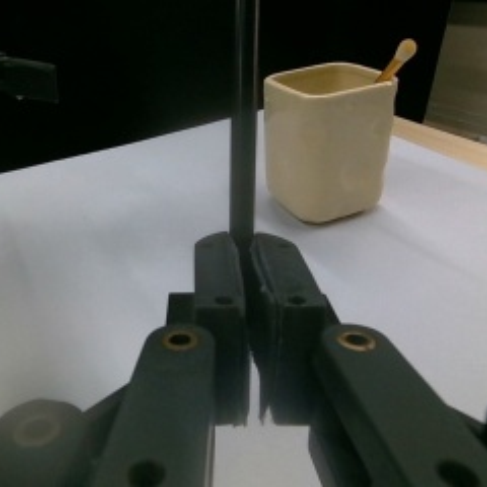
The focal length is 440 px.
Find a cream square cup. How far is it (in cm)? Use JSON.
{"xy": [327, 102], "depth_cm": 30.8}
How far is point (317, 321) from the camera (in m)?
0.069
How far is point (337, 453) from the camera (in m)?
0.063
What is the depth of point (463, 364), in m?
0.240
